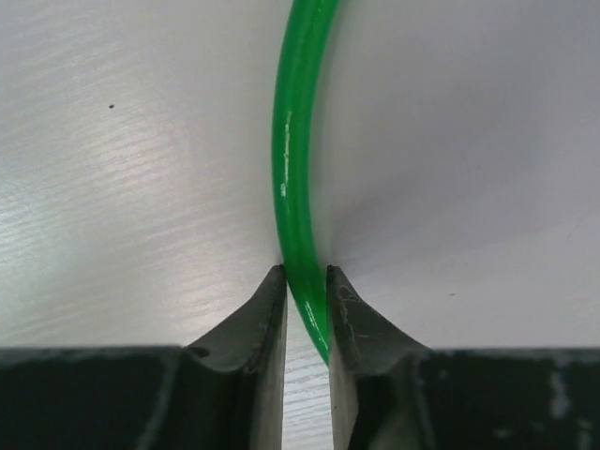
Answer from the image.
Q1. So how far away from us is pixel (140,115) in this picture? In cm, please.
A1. 13.1 centimetres.

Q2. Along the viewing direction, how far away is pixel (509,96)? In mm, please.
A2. 128 millimetres.

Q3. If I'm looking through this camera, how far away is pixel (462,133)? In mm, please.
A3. 133 millimetres.

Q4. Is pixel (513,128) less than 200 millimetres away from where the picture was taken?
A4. Yes.

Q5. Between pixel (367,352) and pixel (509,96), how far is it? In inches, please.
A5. 4.0 inches.

